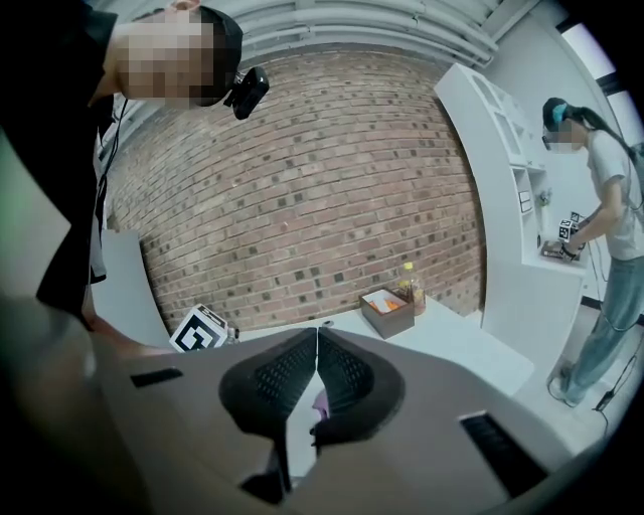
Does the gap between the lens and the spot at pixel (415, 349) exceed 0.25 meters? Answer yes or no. yes
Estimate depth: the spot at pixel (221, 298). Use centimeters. 71.2 centimeters or so.
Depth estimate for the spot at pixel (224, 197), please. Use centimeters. 66.0 centimeters.
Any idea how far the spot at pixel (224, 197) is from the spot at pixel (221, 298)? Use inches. About 20.6 inches.
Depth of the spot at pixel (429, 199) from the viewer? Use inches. Depth: 27.1 inches.
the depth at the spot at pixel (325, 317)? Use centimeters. It's about 70.8 centimeters away.
